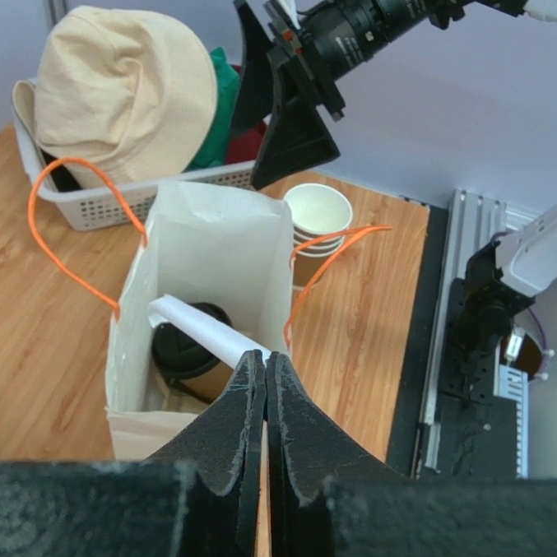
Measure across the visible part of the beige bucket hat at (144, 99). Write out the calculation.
Actual size ≈ 21.3 cm
Endpoints: (42, 56), (209, 127)
Apparent size = √((209 - 42)² + (127 - 56)²) = 181 px
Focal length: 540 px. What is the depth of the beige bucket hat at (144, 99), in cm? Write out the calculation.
Depth = focal length × actual size / apparent size = 540 × 21.3 / 181 = 63.5 cm
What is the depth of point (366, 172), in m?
0.959
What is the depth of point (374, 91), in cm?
85.1
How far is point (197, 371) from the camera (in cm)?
52.6
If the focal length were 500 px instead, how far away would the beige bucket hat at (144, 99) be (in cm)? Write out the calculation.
Depth = focal length × actual size / apparent size = 500 × 21.3 / 181 = 58.8 cm
